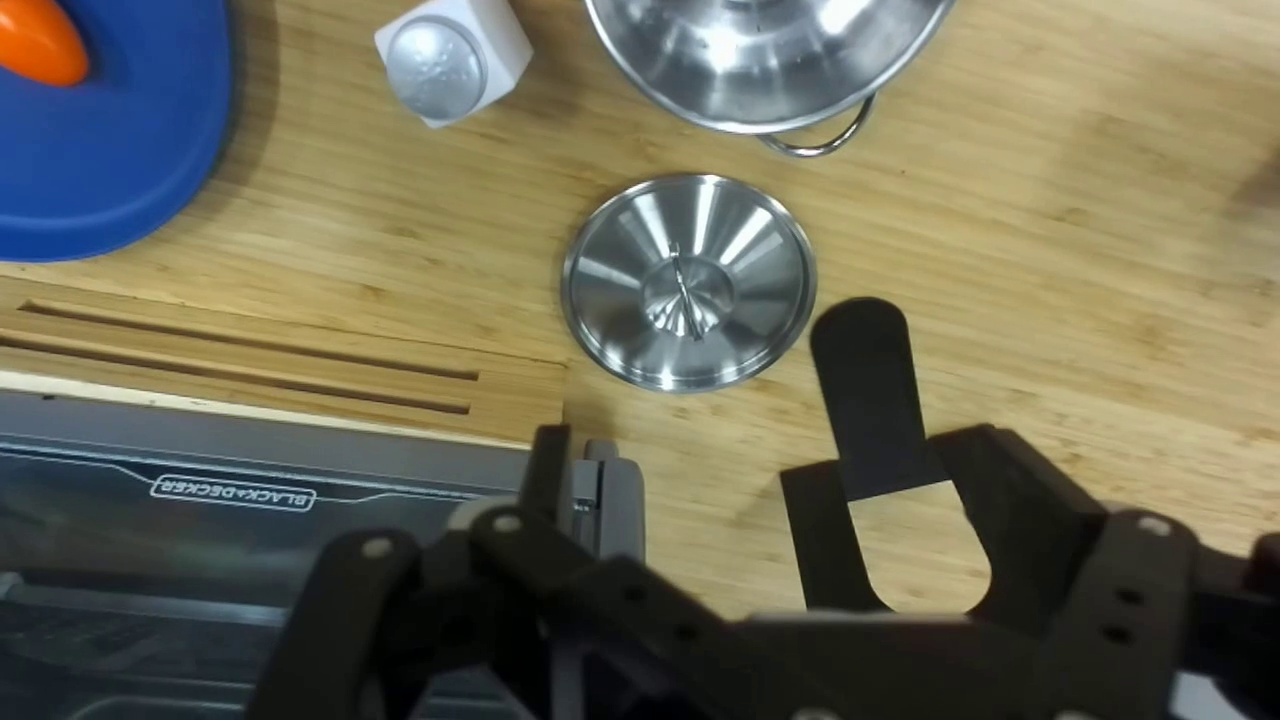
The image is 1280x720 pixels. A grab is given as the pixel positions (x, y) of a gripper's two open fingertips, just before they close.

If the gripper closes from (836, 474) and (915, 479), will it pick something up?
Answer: No

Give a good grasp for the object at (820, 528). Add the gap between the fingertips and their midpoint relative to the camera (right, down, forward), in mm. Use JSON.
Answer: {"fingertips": [[873, 525], [879, 570]], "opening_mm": 37, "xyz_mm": [117, 92, 367]}

